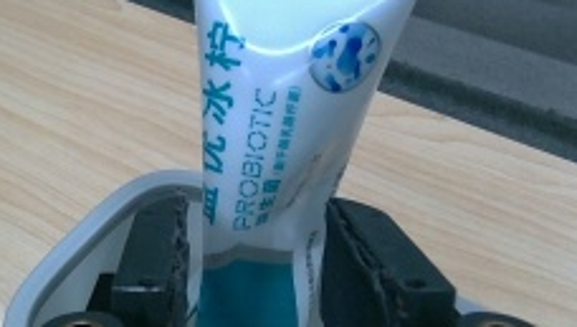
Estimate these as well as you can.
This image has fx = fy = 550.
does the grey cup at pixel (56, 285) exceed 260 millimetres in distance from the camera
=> No.
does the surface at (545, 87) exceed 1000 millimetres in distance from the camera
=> Yes.
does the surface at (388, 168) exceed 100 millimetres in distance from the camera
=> Yes.
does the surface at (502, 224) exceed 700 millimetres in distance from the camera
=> No.
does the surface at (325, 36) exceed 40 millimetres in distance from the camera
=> Yes.
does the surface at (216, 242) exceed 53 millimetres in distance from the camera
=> Yes.
